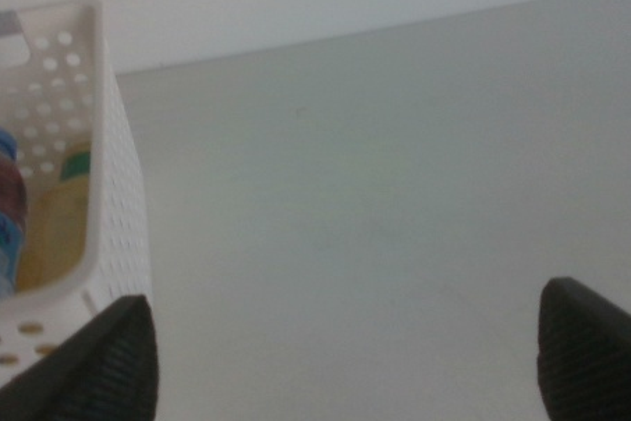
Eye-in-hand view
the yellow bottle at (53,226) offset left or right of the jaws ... 17.8 cm left
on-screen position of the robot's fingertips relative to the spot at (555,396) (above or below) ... above
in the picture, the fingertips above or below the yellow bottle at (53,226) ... below
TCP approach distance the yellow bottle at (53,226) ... 25.7 cm
